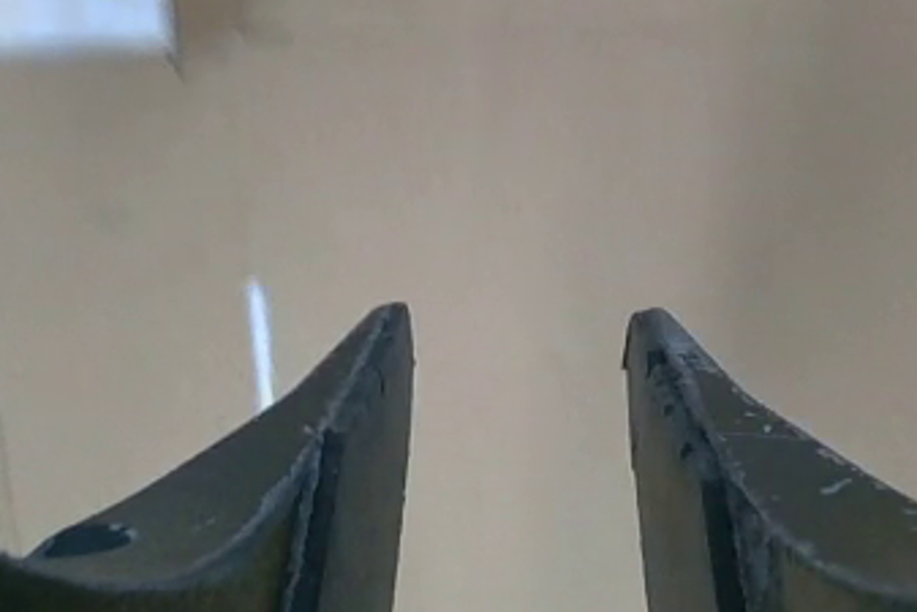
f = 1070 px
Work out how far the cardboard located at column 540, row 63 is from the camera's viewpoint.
About 27.8 centimetres
